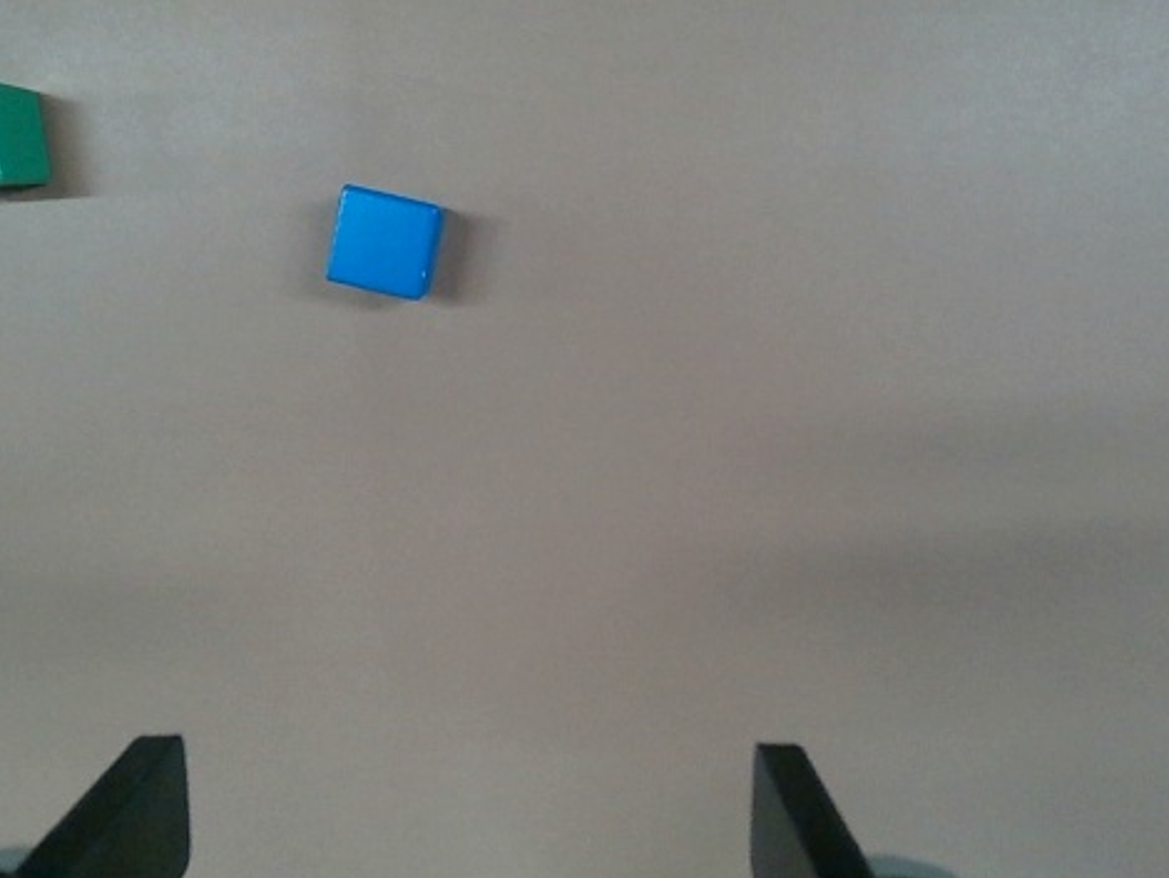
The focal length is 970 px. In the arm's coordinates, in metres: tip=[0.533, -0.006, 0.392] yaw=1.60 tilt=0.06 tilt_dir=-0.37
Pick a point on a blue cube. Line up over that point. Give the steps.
Blue cube: at (386, 244)
Going straight down, the gripper lands at: (534, 402)
Error right in the picture ≈ -0.073 m
Error up in the picture ≈ 0.090 m
Picture right, in the arm's axes = (cos(yaw), sin(yaw)) = (cos(1.60), sin(1.60)) = (-0.029, 1.000)
Picture up, in the arm's axes = (-sin(yaw), cos(yaw)) = (-1.000, -0.029)
Move = error right · picture right + error up · picture up = -0.073 · (-0.029, 1.000) + 0.090 · (-1.000, -0.029) = (-0.088, -0.076) m
Goal = tip + move = (0.533, -0.006) + (-0.088, -0.076) = (0.445, -0.082) m
Distance to move = √((-0.088)² + (-0.076)²) = 0.116 m
Lined up to begin with (within 0.02 m)? 0.116 ≥ 0.02, so no
